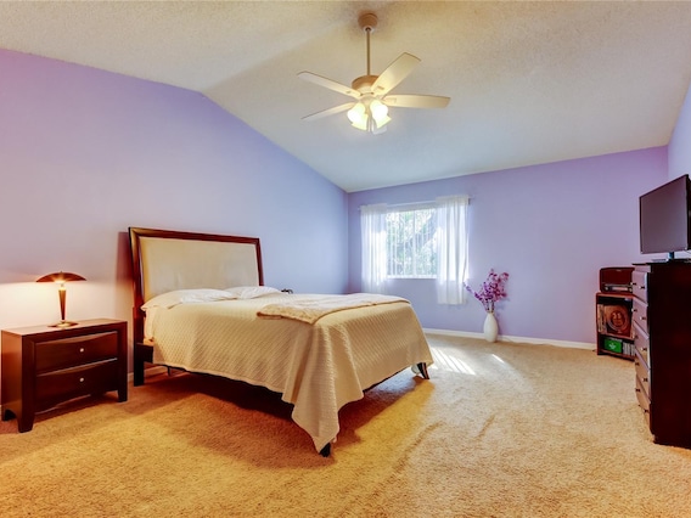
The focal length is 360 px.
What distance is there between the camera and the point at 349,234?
6534mm

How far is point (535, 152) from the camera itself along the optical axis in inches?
182

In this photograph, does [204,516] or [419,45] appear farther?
[419,45]

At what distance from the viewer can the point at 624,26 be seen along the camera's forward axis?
265 centimetres

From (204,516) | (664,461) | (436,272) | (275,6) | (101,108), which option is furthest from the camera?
(436,272)

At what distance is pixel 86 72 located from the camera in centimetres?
316

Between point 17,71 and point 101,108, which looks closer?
point 17,71

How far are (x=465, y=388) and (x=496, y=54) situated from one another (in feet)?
9.22

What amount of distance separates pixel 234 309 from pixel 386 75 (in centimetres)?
200

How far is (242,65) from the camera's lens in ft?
11.2

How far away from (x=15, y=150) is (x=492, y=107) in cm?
423

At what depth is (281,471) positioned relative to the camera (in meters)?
1.88

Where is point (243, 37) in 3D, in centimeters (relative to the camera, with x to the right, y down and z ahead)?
(-82, -180, 292)

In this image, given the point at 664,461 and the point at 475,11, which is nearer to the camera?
the point at 664,461

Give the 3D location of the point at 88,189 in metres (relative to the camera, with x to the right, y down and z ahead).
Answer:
(-2.27, -0.62, 3.16)

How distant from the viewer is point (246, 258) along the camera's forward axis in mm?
4448

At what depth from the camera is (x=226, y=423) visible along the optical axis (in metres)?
2.47

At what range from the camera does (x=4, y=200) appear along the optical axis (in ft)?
8.76

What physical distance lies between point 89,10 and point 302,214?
11.2 ft

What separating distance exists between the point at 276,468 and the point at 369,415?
0.87 metres

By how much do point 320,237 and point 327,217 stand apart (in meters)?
0.41

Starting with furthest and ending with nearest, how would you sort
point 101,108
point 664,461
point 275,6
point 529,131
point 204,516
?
point 529,131
point 101,108
point 275,6
point 664,461
point 204,516

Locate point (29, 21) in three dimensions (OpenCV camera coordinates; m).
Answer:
(-2.17, -1.63, 2.45)
